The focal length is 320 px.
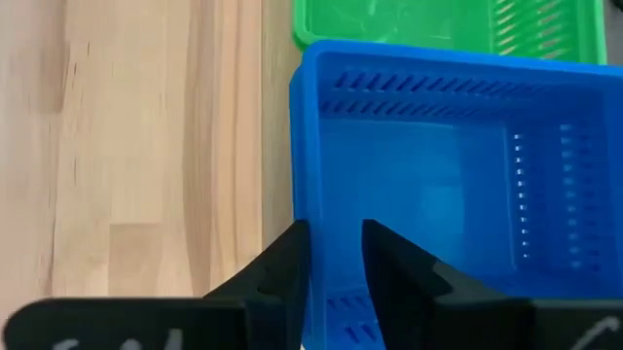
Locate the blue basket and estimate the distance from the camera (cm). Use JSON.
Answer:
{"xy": [439, 185], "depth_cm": 18.8}

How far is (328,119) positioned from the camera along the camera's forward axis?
17.7cm

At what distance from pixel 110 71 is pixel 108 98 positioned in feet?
0.091

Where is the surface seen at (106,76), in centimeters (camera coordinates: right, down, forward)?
(-20.0, -10.0, 31.0)

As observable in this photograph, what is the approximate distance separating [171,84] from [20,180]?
0.162 m

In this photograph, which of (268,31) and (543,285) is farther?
(268,31)

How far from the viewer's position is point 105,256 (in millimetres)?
297

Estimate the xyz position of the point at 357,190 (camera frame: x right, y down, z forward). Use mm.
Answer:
(27, 7, 179)

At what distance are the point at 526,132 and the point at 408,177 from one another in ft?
0.256

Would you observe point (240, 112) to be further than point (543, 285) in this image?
Yes

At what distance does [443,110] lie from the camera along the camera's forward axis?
17.5cm

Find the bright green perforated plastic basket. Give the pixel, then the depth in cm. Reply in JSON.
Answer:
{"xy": [443, 23], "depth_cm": 38.6}

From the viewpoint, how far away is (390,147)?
18.4cm

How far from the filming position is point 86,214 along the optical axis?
0.973 ft

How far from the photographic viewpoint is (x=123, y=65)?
1.029ft

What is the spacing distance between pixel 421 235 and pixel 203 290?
0.225 meters

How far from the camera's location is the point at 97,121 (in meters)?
0.305

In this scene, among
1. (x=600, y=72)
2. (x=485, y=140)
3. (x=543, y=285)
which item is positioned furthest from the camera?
(x=485, y=140)

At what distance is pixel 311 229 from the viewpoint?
0.103 meters
